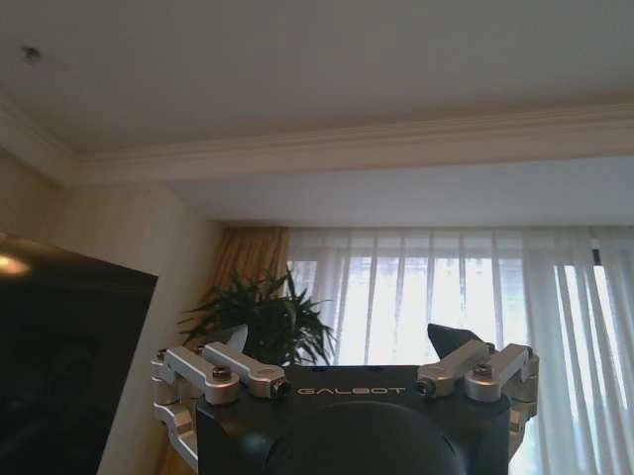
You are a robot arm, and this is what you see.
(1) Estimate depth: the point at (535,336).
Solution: I'd say 2180 millimetres.
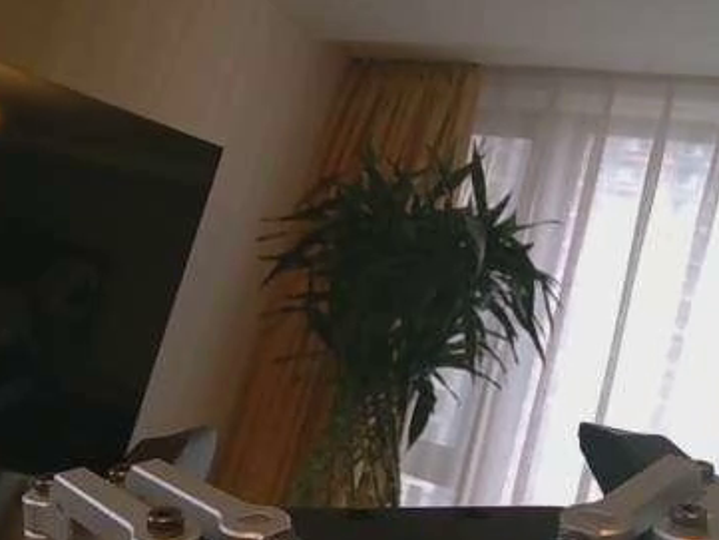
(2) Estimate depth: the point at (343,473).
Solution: I'd say 1855 millimetres.
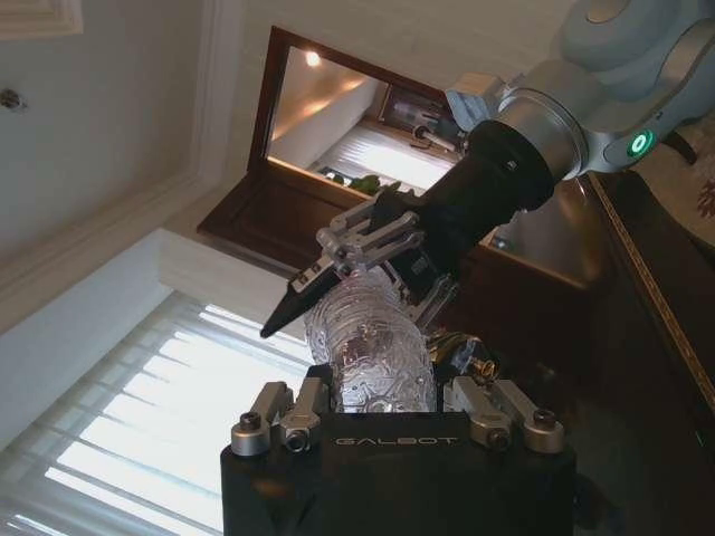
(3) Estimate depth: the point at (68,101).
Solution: I'd say 1810 millimetres.
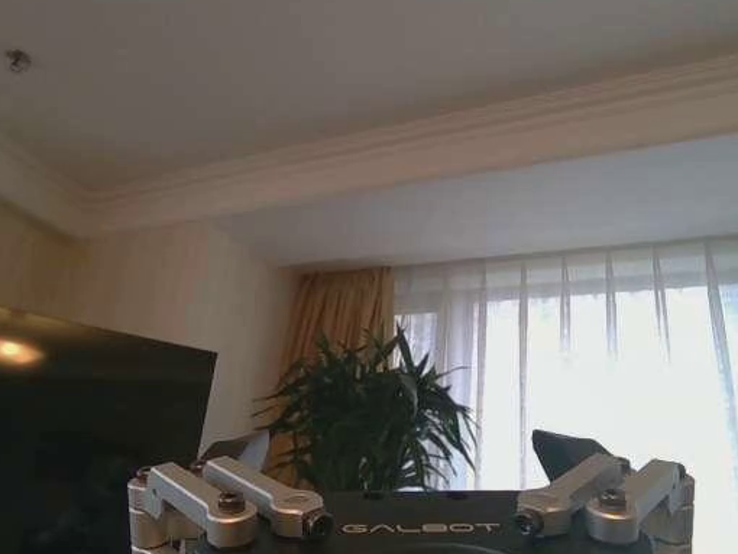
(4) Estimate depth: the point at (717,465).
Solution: I'd say 2016 millimetres.
